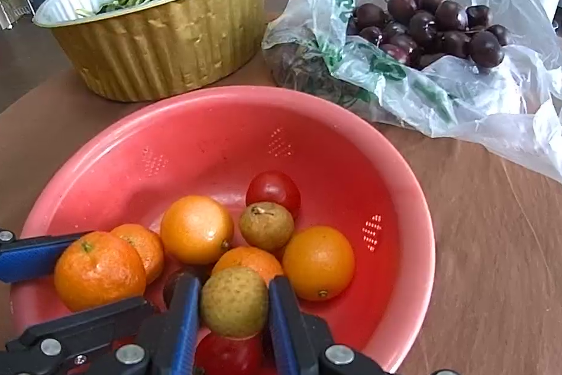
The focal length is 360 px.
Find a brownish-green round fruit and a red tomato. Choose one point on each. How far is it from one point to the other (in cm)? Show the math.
Brownish-green round fruit: at (232, 303), depth ≈ 11.2 cm
Red tomato: at (272, 186), depth ≈ 19.6 cm
Difference in the image plane ≈ 4.5 cm
Depth difference = 19.6 - 11.2 = 8.4 cm
Total distance = √(difference in the image plane² + depth difference²) = √(4.5² + 8.4²) = 9.5 cm
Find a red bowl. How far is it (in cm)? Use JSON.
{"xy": [203, 143], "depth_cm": 22.3}
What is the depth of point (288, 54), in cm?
28.2
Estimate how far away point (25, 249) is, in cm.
13.9
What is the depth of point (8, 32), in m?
2.215
